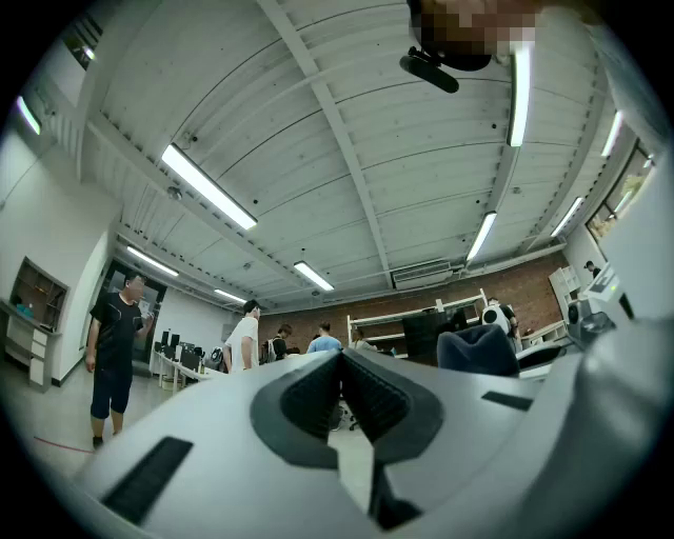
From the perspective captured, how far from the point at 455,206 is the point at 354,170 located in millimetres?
1722

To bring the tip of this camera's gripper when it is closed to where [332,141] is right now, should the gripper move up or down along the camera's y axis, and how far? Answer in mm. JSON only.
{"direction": "up", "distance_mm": 1324}

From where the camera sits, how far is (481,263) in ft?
10.277

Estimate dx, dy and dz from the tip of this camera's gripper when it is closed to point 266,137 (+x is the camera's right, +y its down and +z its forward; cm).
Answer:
(-69.0, -134.8, 109.3)

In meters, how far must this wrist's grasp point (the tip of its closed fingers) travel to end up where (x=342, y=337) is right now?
4.433

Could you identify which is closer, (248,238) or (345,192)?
(345,192)

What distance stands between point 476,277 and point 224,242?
570.1cm

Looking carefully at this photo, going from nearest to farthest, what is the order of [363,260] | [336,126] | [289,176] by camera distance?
[336,126], [289,176], [363,260]

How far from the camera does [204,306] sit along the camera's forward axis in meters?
4.355

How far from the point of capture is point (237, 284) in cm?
417.5

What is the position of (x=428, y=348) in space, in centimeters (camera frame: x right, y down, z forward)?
(164.4, 143.6, 244.6)

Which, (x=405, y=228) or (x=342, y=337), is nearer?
(x=405, y=228)

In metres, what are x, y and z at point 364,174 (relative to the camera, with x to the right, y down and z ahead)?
(0.320, -1.092, 1.633)

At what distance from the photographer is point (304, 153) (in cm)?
140.1

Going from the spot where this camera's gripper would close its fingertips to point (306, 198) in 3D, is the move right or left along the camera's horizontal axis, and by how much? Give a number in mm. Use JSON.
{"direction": "left", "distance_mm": 389}

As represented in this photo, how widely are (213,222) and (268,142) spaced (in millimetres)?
1439

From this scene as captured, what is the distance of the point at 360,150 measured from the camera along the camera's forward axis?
1392 millimetres

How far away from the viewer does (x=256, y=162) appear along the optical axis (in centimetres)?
141.4

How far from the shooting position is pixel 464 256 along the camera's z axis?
3.102 metres

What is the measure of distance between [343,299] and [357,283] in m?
0.725

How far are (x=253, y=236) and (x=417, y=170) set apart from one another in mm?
2587

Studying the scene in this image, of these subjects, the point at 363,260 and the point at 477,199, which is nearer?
the point at 477,199

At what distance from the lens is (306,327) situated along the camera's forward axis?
4755mm

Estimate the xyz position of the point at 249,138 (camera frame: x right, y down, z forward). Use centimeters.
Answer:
(-86.7, -130.0, 117.6)

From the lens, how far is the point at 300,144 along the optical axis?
1318mm

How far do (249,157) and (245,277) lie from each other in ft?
10.266

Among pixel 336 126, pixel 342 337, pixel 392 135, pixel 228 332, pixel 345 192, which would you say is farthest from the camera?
pixel 228 332
